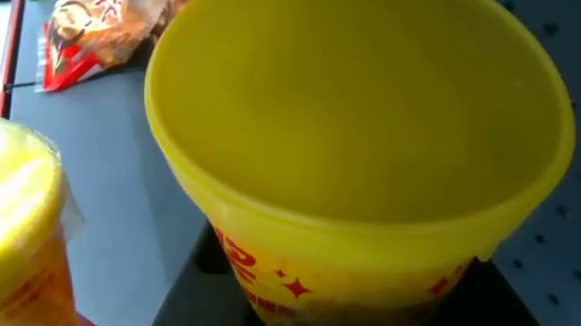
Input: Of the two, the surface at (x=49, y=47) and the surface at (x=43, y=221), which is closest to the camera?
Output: That would be the surface at (x=43, y=221).
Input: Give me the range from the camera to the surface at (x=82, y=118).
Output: 44.4 cm or so.
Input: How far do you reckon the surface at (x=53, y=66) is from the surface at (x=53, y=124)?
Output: 8.8 cm or so.
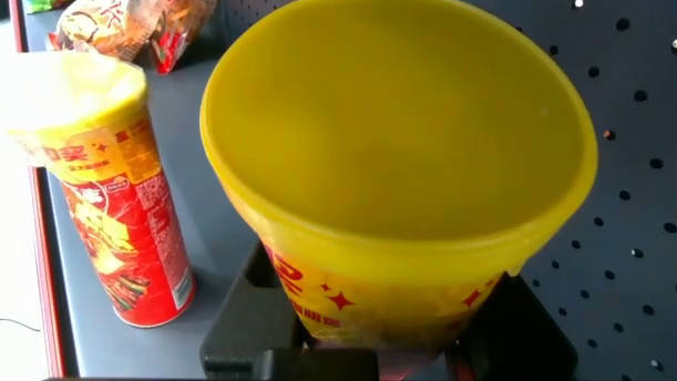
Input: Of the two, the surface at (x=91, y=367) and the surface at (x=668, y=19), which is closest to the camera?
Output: That would be the surface at (x=668, y=19).
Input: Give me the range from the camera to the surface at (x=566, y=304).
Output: 26.5 cm or so.
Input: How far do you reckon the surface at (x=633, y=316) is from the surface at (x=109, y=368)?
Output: 38.0 cm or so.
